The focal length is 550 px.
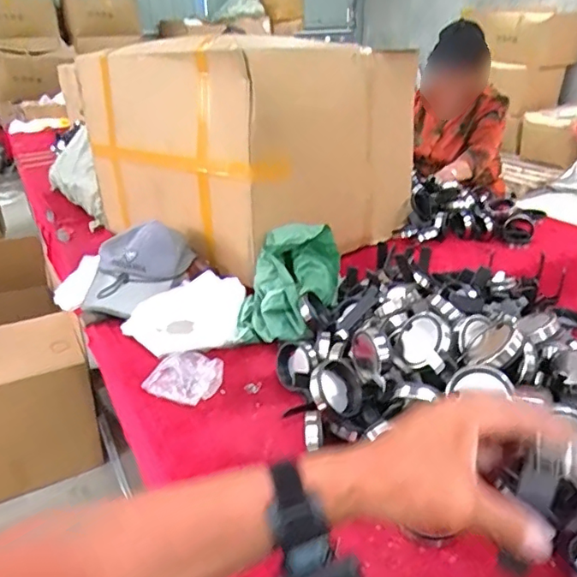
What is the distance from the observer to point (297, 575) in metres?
0.348

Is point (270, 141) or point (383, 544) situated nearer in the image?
point (383, 544)

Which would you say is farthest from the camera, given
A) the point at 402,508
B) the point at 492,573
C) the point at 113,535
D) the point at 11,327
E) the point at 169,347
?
the point at 11,327

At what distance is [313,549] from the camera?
347mm

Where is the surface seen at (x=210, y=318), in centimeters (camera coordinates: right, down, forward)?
(-12.8, 5.0, 89.7)

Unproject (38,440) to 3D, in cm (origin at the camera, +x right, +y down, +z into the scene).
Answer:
(-63.7, 38.6, 139.5)

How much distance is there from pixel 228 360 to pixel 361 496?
0.510 meters

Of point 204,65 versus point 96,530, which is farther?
point 204,65

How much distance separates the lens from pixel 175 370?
783 millimetres

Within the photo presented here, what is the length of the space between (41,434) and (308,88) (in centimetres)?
106.4

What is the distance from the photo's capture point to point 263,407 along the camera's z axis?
733 mm

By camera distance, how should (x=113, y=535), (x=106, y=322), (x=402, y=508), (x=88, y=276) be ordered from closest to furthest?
(x=113, y=535) < (x=402, y=508) < (x=106, y=322) < (x=88, y=276)

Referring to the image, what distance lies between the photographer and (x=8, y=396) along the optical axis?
1.334 metres

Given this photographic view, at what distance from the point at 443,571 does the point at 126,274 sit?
709 millimetres

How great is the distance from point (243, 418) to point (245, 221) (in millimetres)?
438

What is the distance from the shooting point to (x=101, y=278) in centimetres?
100.3

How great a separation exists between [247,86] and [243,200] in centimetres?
19.9

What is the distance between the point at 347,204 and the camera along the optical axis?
3.903ft

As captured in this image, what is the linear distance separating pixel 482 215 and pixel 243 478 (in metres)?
1.120

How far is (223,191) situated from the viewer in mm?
1036

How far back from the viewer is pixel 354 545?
1.802ft

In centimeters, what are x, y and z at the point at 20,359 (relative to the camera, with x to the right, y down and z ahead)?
(-69.0, 18.4, 141.5)

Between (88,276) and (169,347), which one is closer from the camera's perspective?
(169,347)
